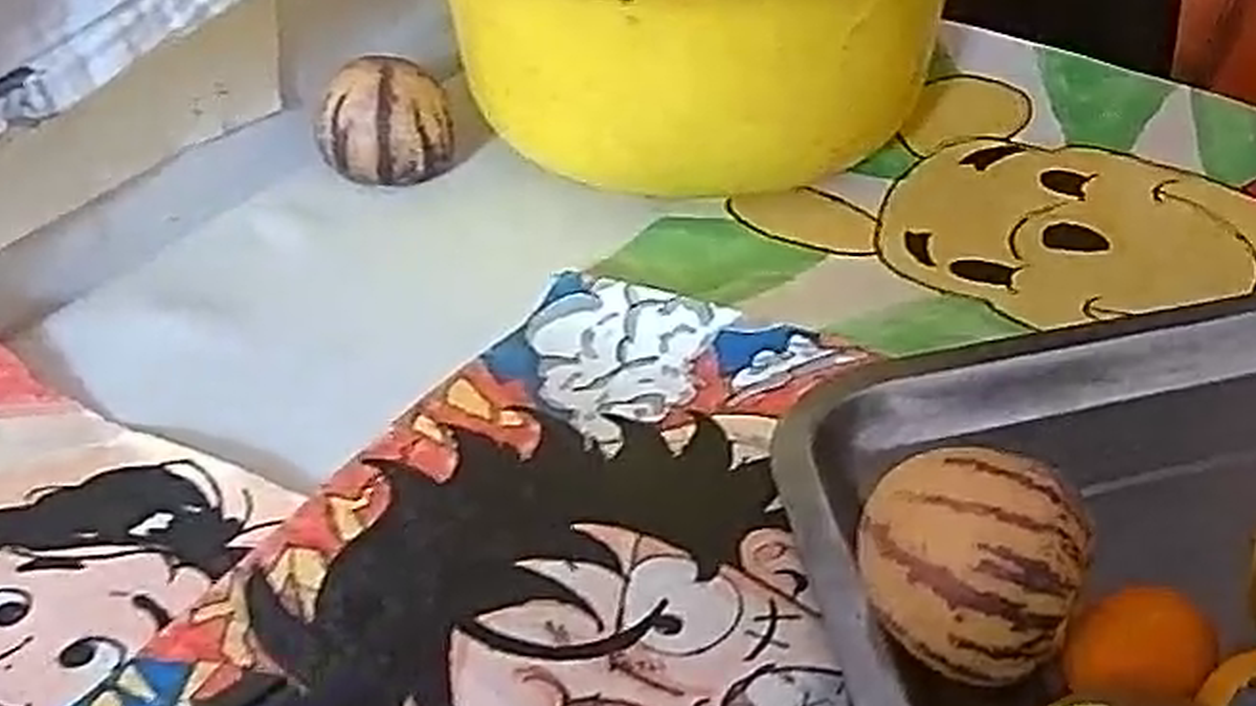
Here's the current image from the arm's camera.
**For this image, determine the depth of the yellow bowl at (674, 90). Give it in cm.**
44 cm

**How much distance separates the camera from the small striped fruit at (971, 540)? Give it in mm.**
283 mm

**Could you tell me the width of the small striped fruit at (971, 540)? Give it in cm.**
5 cm

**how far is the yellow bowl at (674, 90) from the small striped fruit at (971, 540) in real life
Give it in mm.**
211 mm

